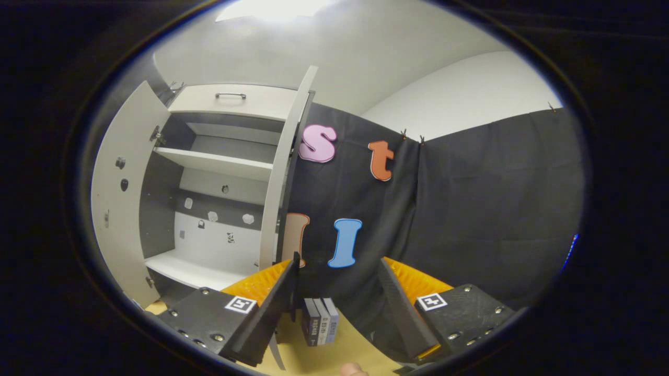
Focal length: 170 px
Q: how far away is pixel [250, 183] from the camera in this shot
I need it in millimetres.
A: 664 mm.
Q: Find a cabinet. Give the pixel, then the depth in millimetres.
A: [208, 162], 423 mm
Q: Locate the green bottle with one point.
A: Not in view.
